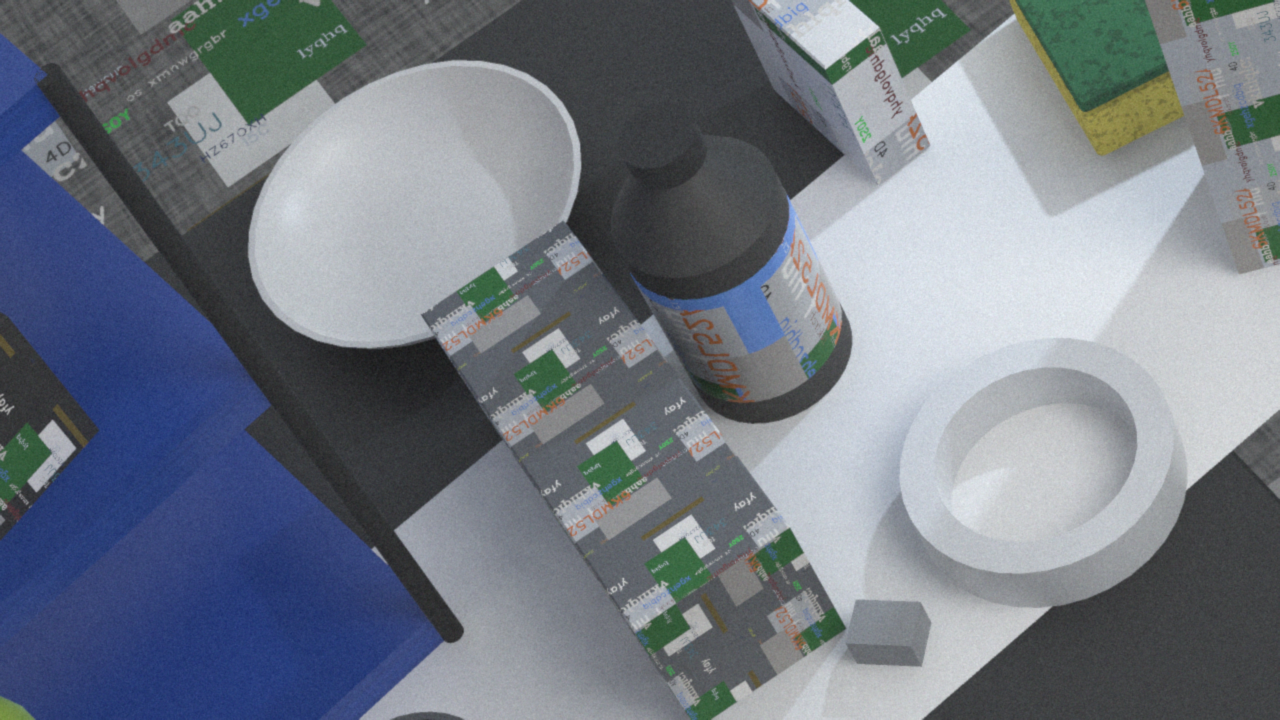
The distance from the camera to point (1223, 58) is 124 cm.
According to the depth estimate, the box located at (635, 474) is 129 cm from the camera.
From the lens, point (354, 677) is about 135 cm away.
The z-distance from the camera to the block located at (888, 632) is 128 cm.
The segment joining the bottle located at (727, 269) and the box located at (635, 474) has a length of 8 cm.
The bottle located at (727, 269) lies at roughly 130 cm from the camera.
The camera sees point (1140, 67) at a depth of 137 cm.
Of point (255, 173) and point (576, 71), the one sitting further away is point (255, 173).
